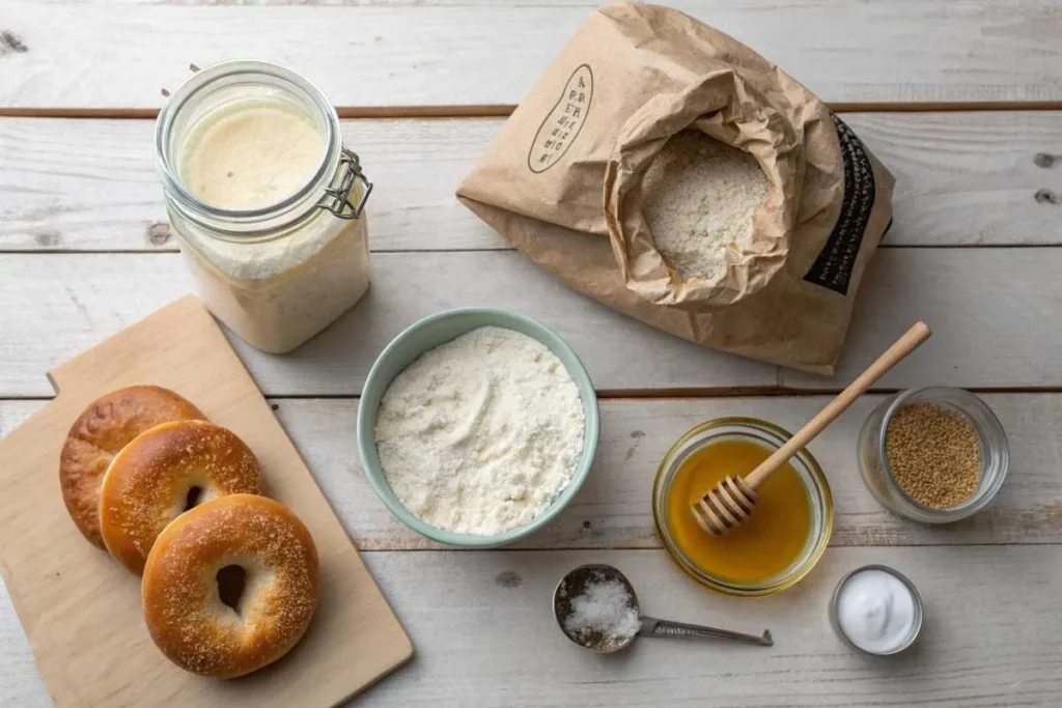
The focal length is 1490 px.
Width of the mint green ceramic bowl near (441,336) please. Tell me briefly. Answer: 13.9 centimeters wide.
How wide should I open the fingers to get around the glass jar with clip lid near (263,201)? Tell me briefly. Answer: Maybe 10.9 centimeters.
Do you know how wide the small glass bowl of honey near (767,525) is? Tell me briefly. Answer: The small glass bowl of honey near (767,525): about 11.3 centimeters.
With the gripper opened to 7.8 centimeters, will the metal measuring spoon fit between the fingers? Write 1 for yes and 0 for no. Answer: 1
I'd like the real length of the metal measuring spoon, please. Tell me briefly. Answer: 13.4 centimeters or so.
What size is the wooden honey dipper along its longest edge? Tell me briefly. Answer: Roughly 17.8 centimeters.
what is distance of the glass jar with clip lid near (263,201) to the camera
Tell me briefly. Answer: 82.1 centimeters or so.
